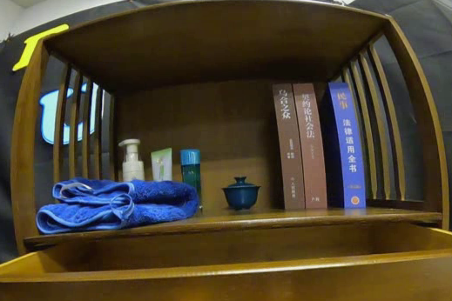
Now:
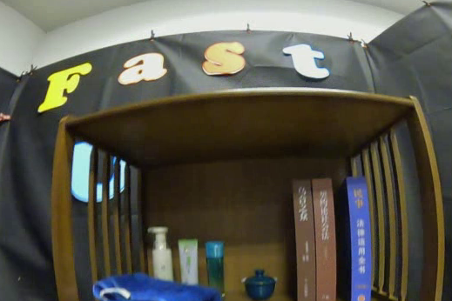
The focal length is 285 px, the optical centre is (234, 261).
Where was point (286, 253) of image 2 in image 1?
[269, 166]
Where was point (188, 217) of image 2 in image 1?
[163, 135]
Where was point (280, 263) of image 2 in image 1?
[263, 174]
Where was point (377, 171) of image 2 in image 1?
[361, 86]
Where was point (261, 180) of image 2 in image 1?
[239, 98]
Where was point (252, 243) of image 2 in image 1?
[231, 157]
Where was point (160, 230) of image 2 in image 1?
[131, 142]
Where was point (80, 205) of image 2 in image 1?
[49, 149]
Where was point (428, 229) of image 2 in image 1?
[420, 112]
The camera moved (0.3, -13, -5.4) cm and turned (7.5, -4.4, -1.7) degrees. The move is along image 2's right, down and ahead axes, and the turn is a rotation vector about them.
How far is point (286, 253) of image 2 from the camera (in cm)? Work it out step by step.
In image 1: (269, 166)
Lens distortion: too large to triangulate
Estimated depth ~ 67.3 cm
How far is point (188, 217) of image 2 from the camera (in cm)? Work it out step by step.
In image 1: (163, 135)
Lens distortion: too large to triangulate
Estimated depth ~ 68.7 cm
